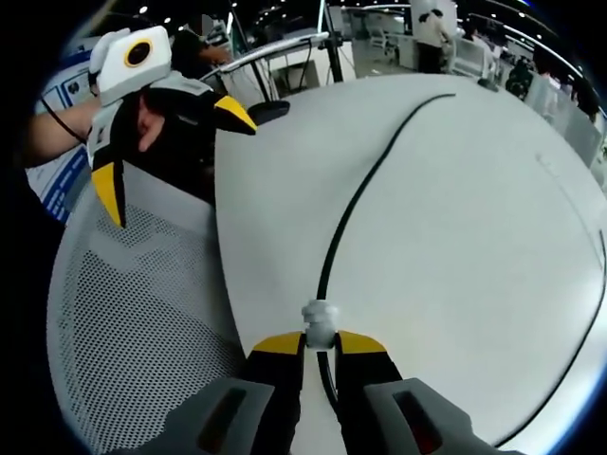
The image puts the spot at pixel (450,281) at a depth of 5.5in.
As the crow flies, the spot at pixel (233,306) to the spot at pixel (318,145) is 9.1in.
Depth comparison of the spot at pixel (318,145) and the spot at pixel (166,261): the farther is the spot at pixel (318,145).
The estimated depth of the spot at pixel (351,119) from the camera is 11.5in.
The z-distance from the camera to the spot at pixel (288,221) is 8.1in.
